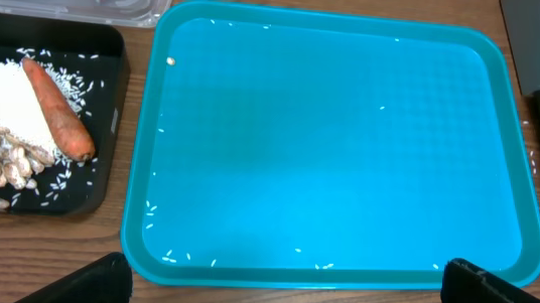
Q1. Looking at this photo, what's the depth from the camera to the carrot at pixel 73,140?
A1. 29.5 centimeters.

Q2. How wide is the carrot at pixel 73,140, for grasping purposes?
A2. 2.3 centimeters.

